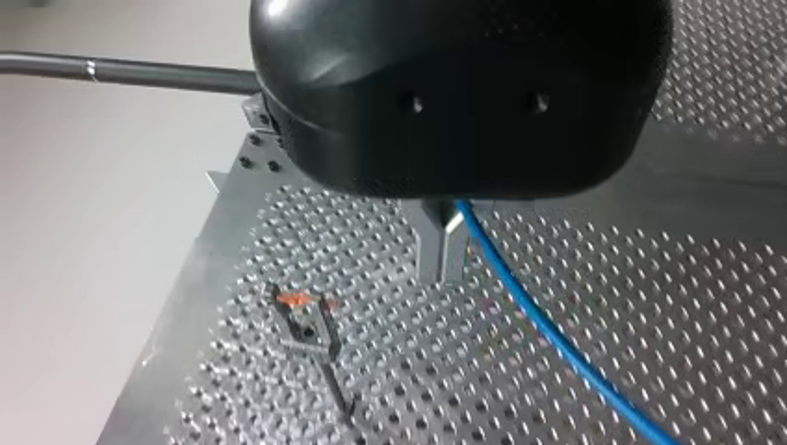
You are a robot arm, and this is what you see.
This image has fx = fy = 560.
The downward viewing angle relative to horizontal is 54 deg.
